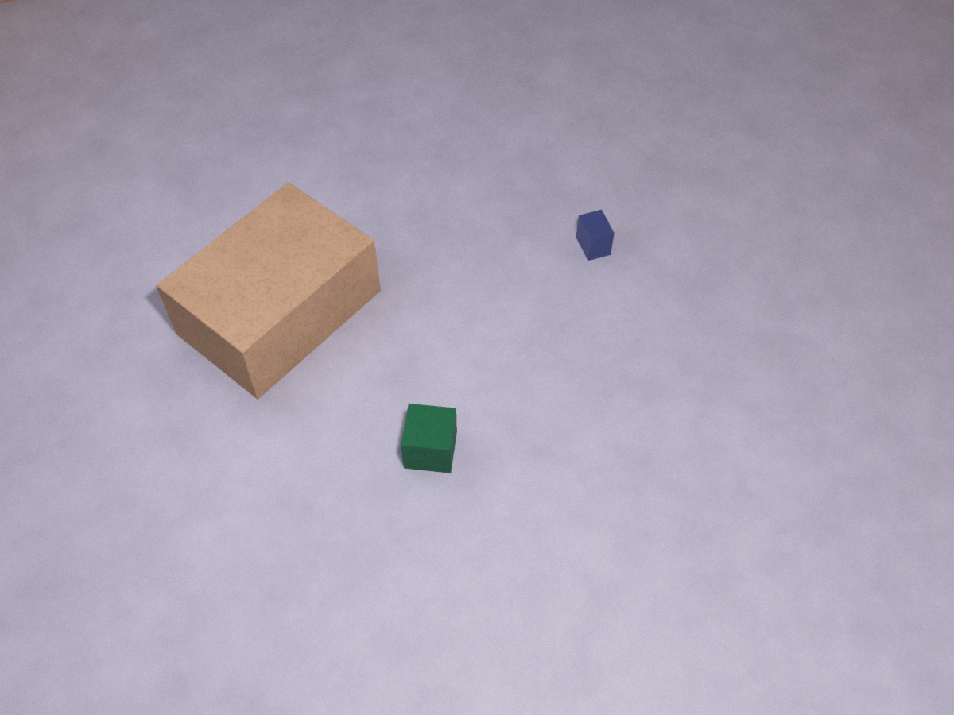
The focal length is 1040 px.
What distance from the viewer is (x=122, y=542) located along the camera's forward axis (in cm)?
106.7

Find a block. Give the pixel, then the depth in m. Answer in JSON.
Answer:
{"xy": [595, 234], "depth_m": 1.242}

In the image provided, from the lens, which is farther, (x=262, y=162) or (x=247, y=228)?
(x=262, y=162)

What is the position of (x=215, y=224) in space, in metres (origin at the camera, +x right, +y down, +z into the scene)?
(-0.328, -0.167, 1.305)

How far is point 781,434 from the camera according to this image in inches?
44.78

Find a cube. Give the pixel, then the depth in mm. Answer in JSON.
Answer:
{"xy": [429, 438], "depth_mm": 1076}

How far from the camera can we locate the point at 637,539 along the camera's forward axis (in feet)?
3.508

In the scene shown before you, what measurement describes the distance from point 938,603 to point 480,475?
1.558 ft

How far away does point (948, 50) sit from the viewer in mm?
1487

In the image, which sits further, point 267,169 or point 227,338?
point 267,169

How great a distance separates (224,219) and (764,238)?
67.5 centimetres

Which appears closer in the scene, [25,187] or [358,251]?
[358,251]

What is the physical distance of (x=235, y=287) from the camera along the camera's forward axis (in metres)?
1.130

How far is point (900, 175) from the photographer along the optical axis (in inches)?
53.21

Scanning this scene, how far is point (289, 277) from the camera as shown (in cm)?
113.8

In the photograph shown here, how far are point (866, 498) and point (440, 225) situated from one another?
59.2 centimetres

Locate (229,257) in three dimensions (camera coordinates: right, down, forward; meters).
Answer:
(-0.274, -0.111, 1.154)

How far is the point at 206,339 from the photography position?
3.742 ft

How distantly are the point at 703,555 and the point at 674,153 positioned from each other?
22.31 inches
